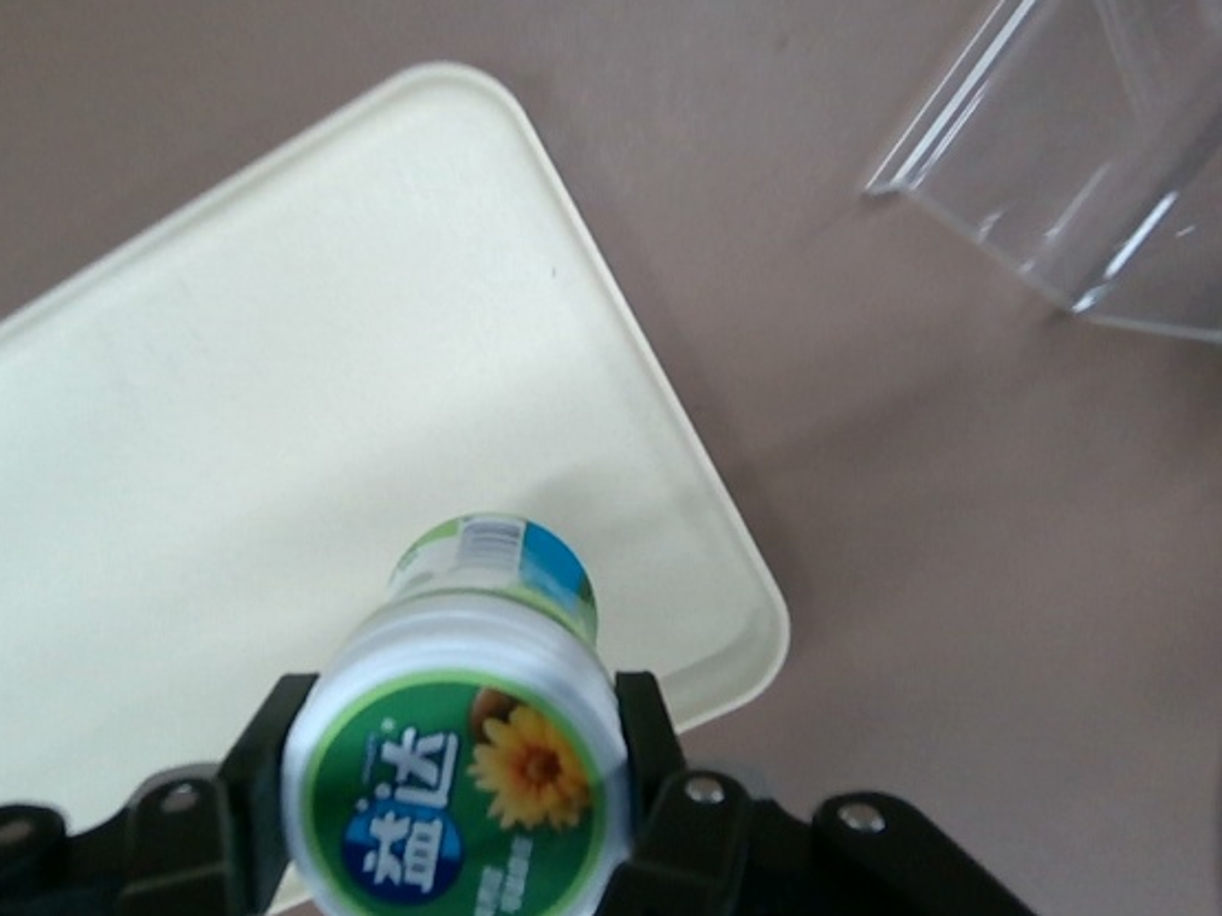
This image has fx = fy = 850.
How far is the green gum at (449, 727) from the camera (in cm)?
12.8
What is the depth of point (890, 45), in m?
0.292
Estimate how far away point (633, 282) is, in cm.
31.2
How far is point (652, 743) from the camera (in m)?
0.119
